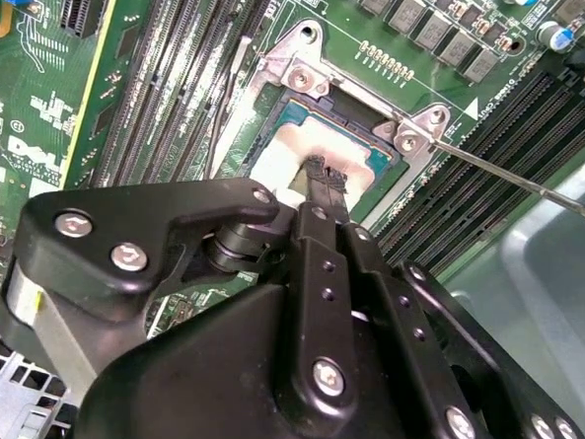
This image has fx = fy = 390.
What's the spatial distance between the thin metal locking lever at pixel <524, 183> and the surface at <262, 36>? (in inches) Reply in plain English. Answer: The thin metal locking lever at pixel <524, 183> and the surface at <262, 36> sit about 3.6 inches from each other.
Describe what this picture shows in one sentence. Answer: A black mechanical gripper reaches over a green circuit board, with its tip at a processor socket between rows of long dark slots.
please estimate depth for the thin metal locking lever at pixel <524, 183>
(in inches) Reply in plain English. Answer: The thin metal locking lever at pixel <524, 183> has a depth from the camera of 4.2 inches.
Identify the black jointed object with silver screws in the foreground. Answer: It is a mechanical gripper.
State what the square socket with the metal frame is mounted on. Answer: The socket is on a green circuit board.
